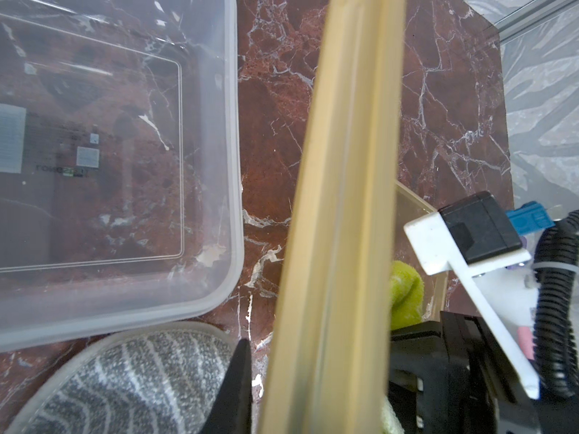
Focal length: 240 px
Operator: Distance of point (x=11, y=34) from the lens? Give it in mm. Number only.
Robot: 125
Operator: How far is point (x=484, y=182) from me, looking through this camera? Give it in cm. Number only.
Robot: 43
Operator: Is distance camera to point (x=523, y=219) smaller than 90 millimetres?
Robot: nope
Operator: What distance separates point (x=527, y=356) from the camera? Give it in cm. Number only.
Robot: 12
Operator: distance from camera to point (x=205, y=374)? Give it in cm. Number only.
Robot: 14
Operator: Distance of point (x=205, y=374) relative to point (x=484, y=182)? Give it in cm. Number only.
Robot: 49
